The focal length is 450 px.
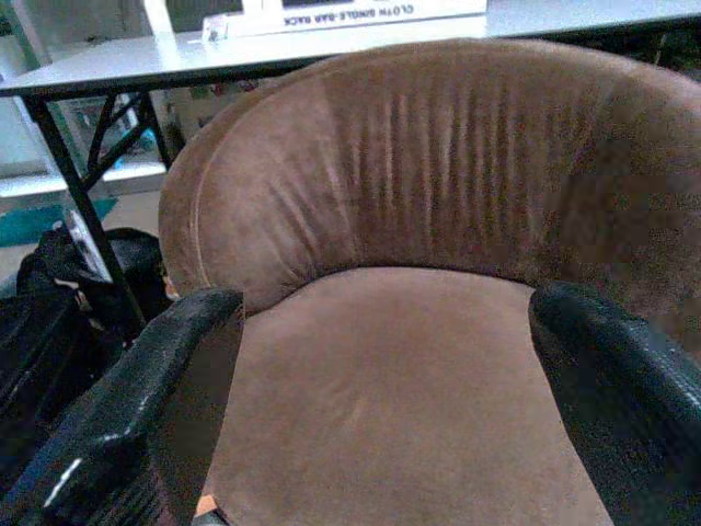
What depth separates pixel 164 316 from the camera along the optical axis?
0.080m

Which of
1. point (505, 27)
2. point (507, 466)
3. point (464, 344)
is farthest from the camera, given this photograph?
point (505, 27)

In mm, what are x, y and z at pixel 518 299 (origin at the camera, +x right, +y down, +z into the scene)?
(264, 60, 714)

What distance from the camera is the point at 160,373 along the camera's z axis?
65 mm

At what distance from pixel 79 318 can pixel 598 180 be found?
1104 mm

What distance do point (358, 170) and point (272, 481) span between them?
488 mm

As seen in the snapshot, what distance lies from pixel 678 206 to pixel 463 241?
1.007 ft

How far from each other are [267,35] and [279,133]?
1.833 ft

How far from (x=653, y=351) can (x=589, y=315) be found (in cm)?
1.4

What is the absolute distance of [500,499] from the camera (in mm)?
454

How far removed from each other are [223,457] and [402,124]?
55.7cm

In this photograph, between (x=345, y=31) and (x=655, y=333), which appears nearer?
(x=655, y=333)

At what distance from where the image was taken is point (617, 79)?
63.7cm

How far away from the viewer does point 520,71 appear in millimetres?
691

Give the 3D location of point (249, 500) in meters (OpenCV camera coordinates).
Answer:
(-0.114, 0.262, 0.493)

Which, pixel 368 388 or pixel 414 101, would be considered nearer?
pixel 368 388

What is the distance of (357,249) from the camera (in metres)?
0.812

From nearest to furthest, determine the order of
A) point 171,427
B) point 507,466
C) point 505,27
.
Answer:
point 171,427
point 507,466
point 505,27

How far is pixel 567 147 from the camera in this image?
65.3 cm

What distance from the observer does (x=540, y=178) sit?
680 millimetres

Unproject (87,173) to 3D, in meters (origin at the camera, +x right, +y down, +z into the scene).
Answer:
(-0.616, -0.205, 1.036)

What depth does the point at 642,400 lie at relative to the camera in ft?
0.208

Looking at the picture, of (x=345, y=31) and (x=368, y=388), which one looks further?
(x=345, y=31)
